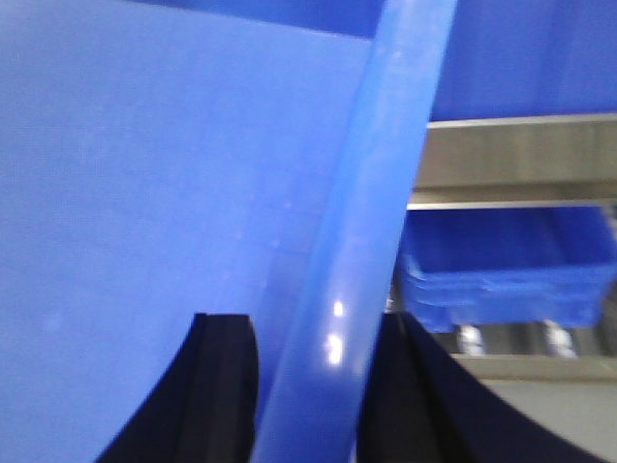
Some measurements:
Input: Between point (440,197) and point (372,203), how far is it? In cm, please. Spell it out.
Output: Thirty-eight centimetres
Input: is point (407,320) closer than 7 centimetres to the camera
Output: No
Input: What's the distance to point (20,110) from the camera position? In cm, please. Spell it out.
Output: Thirty centimetres
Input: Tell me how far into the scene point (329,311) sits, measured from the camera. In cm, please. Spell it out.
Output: Ten centimetres
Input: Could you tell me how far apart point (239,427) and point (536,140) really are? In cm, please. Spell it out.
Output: Forty centimetres
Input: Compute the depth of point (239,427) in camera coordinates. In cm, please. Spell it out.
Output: Eight centimetres
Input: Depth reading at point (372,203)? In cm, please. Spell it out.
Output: Twelve centimetres
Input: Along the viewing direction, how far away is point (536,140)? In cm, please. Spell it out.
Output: Forty-one centimetres
